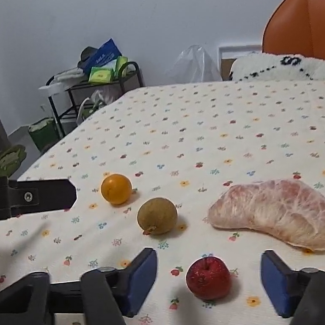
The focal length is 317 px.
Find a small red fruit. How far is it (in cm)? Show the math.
Location: (208, 277)
Endpoints: (190, 291), (228, 269)
Span in pixels = √((228 - 190)² + (291 - 269)²) = 44 px
True span ≈ 2.4 cm
Depth = focal length · true span / span in pixels = 317 · 2.4 / 44 = 17.3 cm
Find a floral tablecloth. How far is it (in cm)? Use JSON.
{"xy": [284, 121], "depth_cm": 33.8}
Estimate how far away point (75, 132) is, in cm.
40.8
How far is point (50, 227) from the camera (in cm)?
24.8
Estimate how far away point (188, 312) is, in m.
0.17
